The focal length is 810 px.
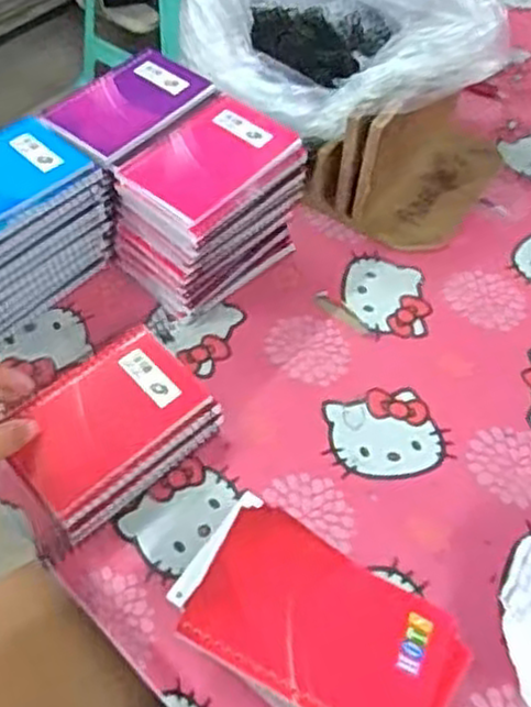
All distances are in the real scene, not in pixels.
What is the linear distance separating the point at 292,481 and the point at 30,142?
12.86 inches

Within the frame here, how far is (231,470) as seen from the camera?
0.61 metres

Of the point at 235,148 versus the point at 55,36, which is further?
the point at 55,36

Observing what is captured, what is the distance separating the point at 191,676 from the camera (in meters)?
0.53

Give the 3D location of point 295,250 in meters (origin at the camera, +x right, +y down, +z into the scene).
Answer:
(0.026, -0.093, 0.718)

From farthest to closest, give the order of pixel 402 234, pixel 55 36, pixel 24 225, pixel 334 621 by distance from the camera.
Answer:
pixel 55 36 → pixel 402 234 → pixel 24 225 → pixel 334 621

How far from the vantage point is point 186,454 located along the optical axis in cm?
59.3

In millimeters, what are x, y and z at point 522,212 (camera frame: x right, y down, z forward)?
(241, -134, 767)

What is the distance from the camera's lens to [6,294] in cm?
60.9

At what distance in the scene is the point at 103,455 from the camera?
606 mm

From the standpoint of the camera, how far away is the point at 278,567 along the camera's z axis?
48.9cm

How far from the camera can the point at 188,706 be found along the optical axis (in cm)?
53.3

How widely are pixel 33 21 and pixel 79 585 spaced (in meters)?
1.76

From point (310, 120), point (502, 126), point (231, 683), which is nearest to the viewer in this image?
point (231, 683)

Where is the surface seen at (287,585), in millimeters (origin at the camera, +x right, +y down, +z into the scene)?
(11, 126, 484)

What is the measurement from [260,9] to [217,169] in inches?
11.29

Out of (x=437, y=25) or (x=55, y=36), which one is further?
(x=55, y=36)

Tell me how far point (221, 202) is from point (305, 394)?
0.533ft

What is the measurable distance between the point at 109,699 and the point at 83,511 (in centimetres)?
13.8

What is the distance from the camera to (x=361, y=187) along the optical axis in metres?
0.72

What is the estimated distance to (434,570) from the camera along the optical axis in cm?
57.3

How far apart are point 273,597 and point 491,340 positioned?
30.7cm
